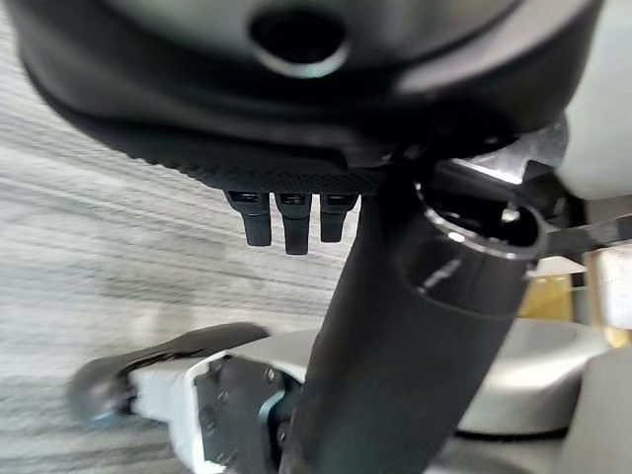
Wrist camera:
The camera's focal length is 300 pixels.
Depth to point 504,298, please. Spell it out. Sixty-three millimetres.
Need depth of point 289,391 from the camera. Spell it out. One hundred thirty-four millimetres.
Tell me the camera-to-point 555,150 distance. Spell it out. Sixty-two millimetres.
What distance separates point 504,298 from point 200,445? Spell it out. One hundred seventy-six millimetres.
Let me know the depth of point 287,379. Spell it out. One hundred thirty-three millimetres.
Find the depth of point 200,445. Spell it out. One hundred sixty-four millimetres.
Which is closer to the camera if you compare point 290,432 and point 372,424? Point 372,424.
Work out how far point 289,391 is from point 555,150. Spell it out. One hundred twenty-eight millimetres.
